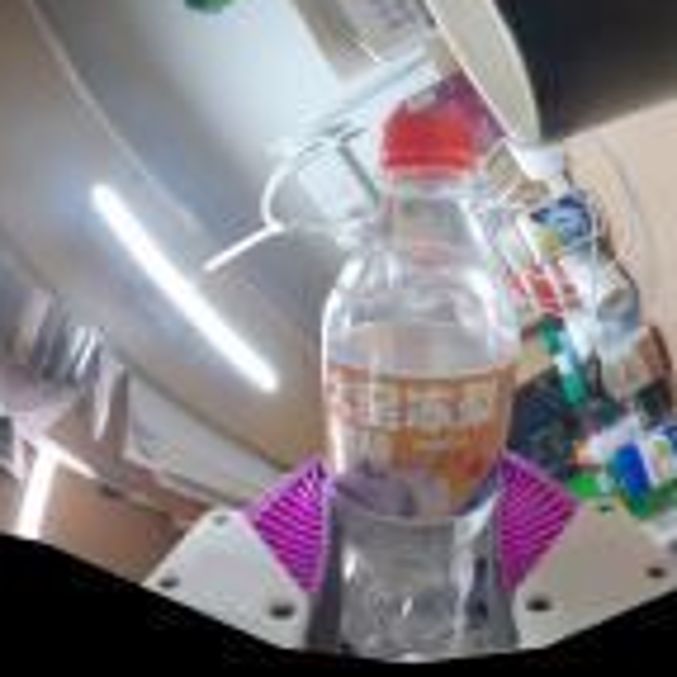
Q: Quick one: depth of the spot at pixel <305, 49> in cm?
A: 51.3 centimeters.
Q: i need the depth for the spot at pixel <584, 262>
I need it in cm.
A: It's roughly 38.0 centimeters from the lens.
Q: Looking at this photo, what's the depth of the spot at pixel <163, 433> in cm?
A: 37.9 centimeters from the camera.
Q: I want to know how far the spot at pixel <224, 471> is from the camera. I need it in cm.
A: 42.2 centimeters from the camera.
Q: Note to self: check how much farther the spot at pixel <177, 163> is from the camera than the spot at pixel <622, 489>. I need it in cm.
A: It's 25.3 centimeters farther away.
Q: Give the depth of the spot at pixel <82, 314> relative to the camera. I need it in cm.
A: 33.8 centimeters from the camera.
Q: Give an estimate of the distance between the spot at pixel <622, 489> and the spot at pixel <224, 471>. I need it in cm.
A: The distance is about 46.3 centimeters.
